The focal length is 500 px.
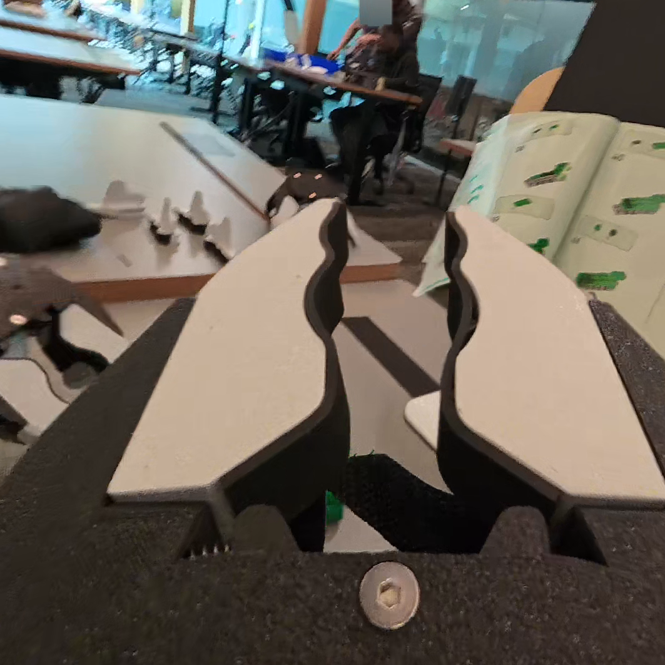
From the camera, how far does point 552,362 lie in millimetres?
79

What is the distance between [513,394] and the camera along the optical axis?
75 mm

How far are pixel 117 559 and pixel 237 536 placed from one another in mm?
13

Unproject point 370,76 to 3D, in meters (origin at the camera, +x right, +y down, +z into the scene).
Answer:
(0.274, -1.761, 3.169)

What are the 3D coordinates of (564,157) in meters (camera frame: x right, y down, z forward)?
(0.206, -0.155, 0.401)

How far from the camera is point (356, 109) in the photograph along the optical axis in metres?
3.627

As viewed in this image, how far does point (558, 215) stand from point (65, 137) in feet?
3.774

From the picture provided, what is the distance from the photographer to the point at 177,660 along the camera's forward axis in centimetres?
5.3

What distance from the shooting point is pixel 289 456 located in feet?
0.237

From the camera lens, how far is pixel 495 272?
0.097 metres

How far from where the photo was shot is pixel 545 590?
53mm

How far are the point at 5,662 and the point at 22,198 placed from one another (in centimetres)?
27.9

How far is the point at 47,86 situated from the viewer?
8.257 ft

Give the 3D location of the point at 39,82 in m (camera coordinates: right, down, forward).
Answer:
(-1.421, -1.258, 2.508)

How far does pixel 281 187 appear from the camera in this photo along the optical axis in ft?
2.691
